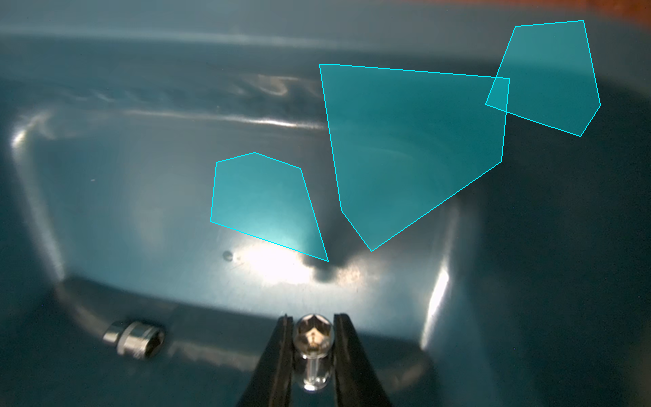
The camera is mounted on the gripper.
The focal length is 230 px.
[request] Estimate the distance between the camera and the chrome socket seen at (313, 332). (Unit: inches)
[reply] 3.1 inches
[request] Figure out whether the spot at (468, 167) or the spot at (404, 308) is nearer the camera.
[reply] the spot at (468, 167)
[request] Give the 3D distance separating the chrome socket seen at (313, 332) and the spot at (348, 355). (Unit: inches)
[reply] 0.7 inches
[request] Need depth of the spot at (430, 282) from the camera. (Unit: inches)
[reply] 4.3 inches
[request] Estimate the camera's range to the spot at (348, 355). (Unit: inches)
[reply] 2.5 inches
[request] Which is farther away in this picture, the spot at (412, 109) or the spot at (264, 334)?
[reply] the spot at (264, 334)
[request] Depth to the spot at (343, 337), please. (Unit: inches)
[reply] 2.8 inches
